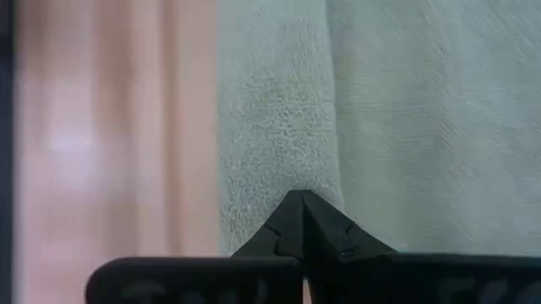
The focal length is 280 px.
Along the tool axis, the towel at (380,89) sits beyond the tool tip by 25 mm.
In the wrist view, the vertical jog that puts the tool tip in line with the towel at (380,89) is 40 mm up.
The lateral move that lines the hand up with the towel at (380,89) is 37 mm right.
